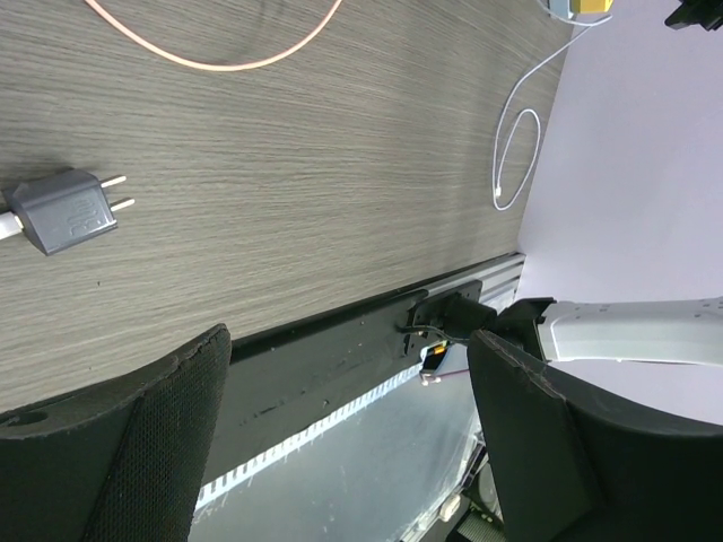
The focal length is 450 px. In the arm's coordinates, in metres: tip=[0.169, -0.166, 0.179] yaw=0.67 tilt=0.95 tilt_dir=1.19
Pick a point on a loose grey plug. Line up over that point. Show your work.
Loose grey plug: pixel (68, 211)
Spot straight below the gripper: (119, 222)
Gap right in the picture ≈ -0.031 m
Gap up in the picture ≈ 0.019 m
Picture right, in the arm's axes = (cos(yaw), sin(yaw)) = (cos(0.67), sin(0.67)) = (0.784, 0.621)
Picture up, in the arm's axes = (-sin(yaw), cos(yaw)) = (-0.621, 0.784)
Move = gap right · picture right + gap up · picture up = -0.031 · (0.784, 0.621) + 0.019 · (-0.621, 0.784) = (-0.036, -0.004) m
New position = tip + move = (0.169, -0.166) + (-0.036, -0.004) = (0.133, -0.170) m
Length of the move = √((-0.036)² + (-0.004)²) = 0.036 m
Lined up to begin with (within 0.02 m)? 0.036 ≥ 0.02, so no
